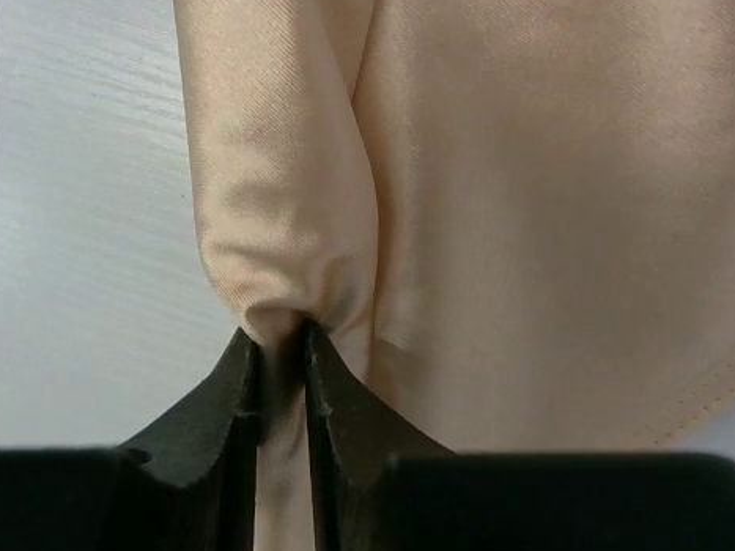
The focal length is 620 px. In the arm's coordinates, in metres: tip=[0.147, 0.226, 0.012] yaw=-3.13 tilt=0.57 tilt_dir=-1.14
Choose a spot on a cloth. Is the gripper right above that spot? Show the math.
Cloth: at (490, 109)
Going straight down, the gripper lands at: (281, 345)
Gap right in the picture ≈ 0.043 m
Gap up in the picture ≈ 0.056 m
Picture right, in the arm's axes = (cos(yaw), sin(yaw)) = (cos(-3.13), sin(-3.13)) = (-1.000, -0.012)
Picture up, in the arm's axes = (-sin(yaw), cos(yaw)) = (0.012, -1.000)
Move = gap right × picture right + gap up × picture up = 0.043 × (-1.000, -0.012) + 0.056 × (0.012, -1.000) = (-0.042, -0.057) m
Goal = tip + move = (0.147, 0.226) + (-0.042, -0.057) = (0.105, 0.169) m
Distance to move = √((-0.042)² + (-0.057)²) = 0.071 m
Lined up (within 0.02 m)? 0.071 ≥ 0.02, so no
